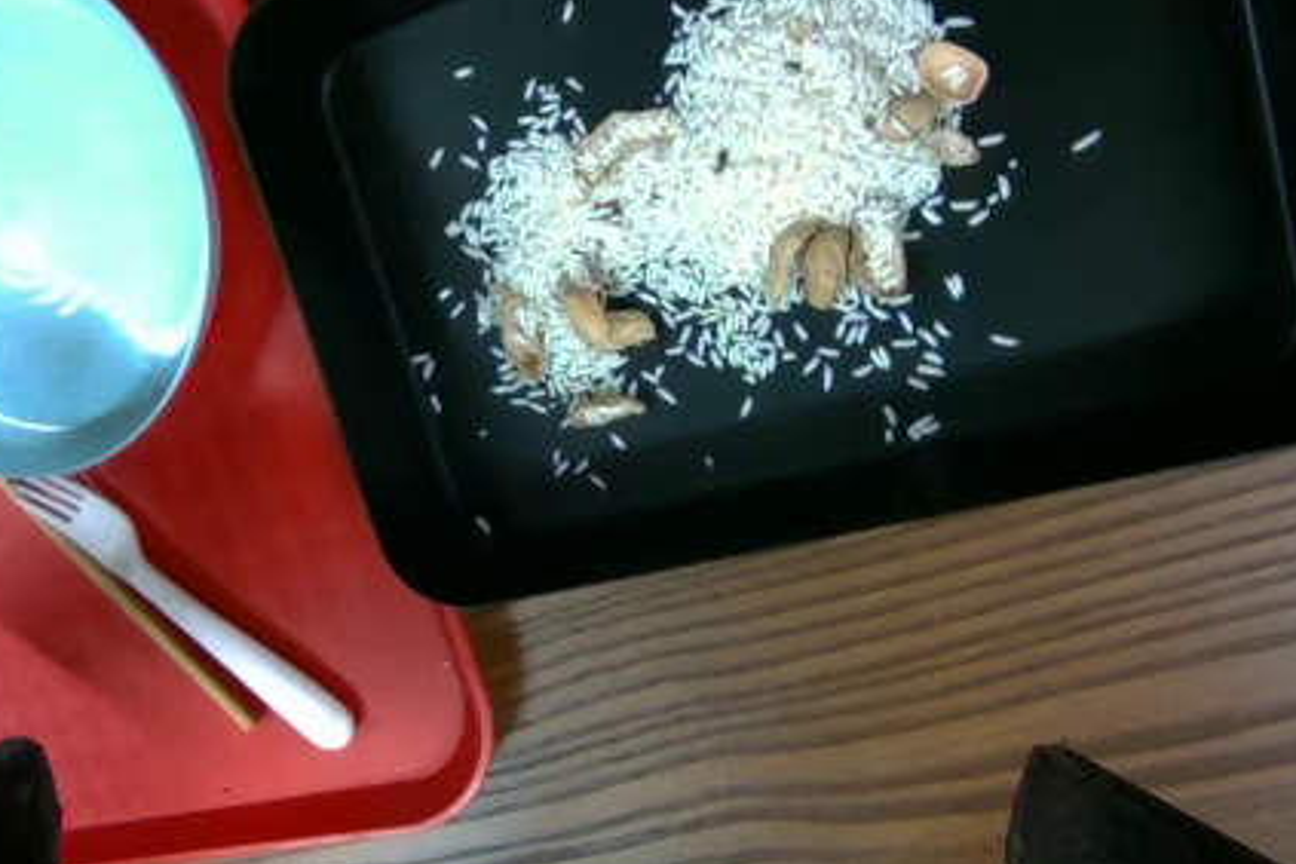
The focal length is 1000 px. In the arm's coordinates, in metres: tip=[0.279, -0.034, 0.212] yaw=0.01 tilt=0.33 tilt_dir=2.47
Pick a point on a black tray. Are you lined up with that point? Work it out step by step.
Black tray: at (1199, 265)
Spot straight below the gripper: (724, 386)
Gap right in the image ≈ 0.122 m
Gap up in the image ≈ 0.039 m
Image right, in the arm's axes = (cos(yaw), sin(yaw)) = (cos(0.01), sin(0.01)) = (1.000, 0.010)
Image up, in the arm's axes = (-sin(yaw), cos(yaw)) = (-0.010, 1.000)
Move = gap right × image right + gap up × image up = 0.122 × (1.000, 0.010) + 0.039 × (-0.010, 1.000) = (0.122, 0.040) m
Goal = tip + move = (0.279, -0.034) + (0.122, 0.040) = (0.401, 0.006) m
Length of the move = √(0.122² + 0.040²) = 0.128 m
Lined up (within 0.02 m)? 0.128 ≥ 0.02, so no
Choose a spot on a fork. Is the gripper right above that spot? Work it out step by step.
Fork: at (62, 504)
Spot straight below the gripper: (724, 386)
Gap right in the image ≈ -0.248 m
Gap up in the image ≈ -0.059 m
Image right, in the arm's axes = (cos(yaw), sin(yaw)) = (cos(0.01), sin(0.01)) = (1.000, 0.010)
Image up, in the arm's axes = (-sin(yaw), cos(yaw)) = (-0.010, 1.000)
Move = gap right × image right + gap up × image up = -0.248 × (1.000, 0.010) + (-0.059) × (-0.010, 1.000) = (-0.247, -0.061) m
Goal = tip + move = (0.279, -0.034) + (-0.247, -0.061) = (0.032, -0.095) m
Length of the move = √((-0.247)² + (-0.061)²) = 0.254 m
Lined up (within 0.02 m)? 0.254 ≥ 0.02, so no
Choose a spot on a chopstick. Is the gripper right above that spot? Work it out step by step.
Chopstick: at (108, 583)
Spot straight below the gripper: (724, 386)
Gap right in the image ≈ -0.230 m
Gap up in the image ≈ -0.090 m
Image right, in the arm's axes = (cos(yaw), sin(yaw)) = (cos(0.01), sin(0.01)) = (1.000, 0.010)
Image up, in the arm's axes = (-sin(yaw), cos(yaw)) = (-0.010, 1.000)
Move = gap right × image right + gap up × image up = -0.230 × (1.000, 0.010) + (-0.090) × (-0.010, 1.000) = (-0.229, -0.092) m
Goal = tip + move = (0.279, -0.034) + (-0.229, -0.092) = (0.050, -0.126) m
Length of the move = √((-0.229)² + (-0.092)²) = 0.247 m
Lined up (within 0.02 m)? 0.247 ≥ 0.02, so no
